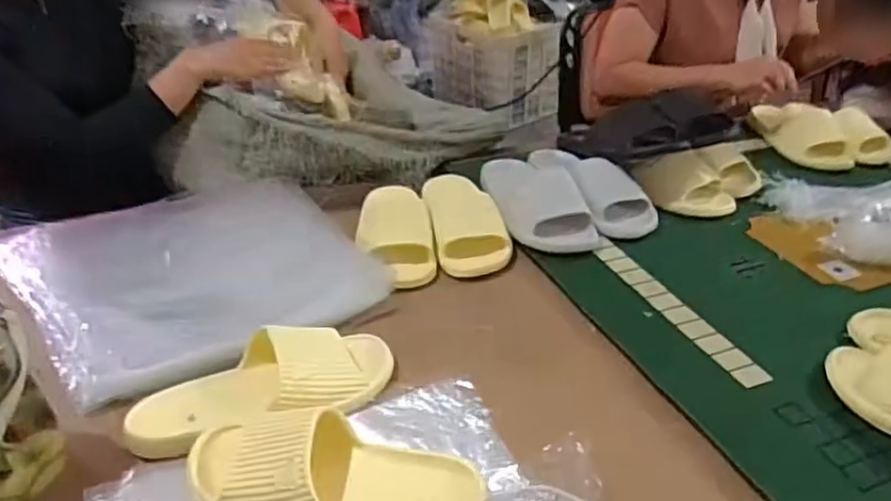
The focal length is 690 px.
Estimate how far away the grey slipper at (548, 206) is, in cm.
100.0
